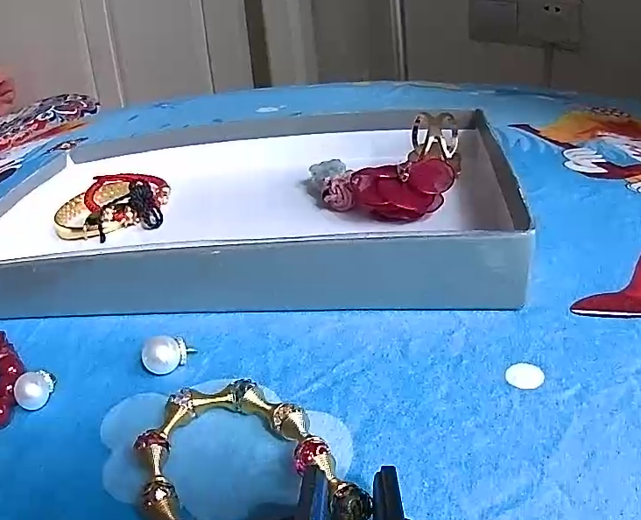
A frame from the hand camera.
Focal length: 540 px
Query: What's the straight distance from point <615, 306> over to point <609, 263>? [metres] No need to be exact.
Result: distance from point <615, 306> to point <609, 263> is roughly 0.04 metres
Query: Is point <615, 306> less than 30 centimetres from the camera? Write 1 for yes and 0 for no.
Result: 1
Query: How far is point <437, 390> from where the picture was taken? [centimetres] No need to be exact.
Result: In this image, the depth of point <437, 390> is roughly 16 centimetres.
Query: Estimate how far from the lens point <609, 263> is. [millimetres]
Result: Point <609, 263> lies at roughly 218 millimetres from the camera.
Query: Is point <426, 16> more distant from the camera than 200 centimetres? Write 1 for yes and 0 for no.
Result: 0
